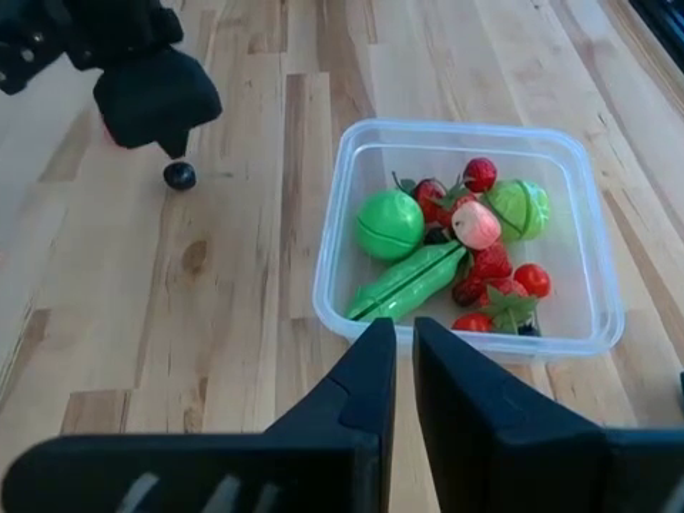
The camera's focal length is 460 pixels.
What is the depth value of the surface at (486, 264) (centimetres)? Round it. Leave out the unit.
34
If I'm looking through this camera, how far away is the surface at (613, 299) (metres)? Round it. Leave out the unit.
0.29
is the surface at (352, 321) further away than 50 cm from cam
No.
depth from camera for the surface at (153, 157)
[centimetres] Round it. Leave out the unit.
47
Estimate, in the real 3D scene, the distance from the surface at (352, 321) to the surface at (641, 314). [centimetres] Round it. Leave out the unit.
23
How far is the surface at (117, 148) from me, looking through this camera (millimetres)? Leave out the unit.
476
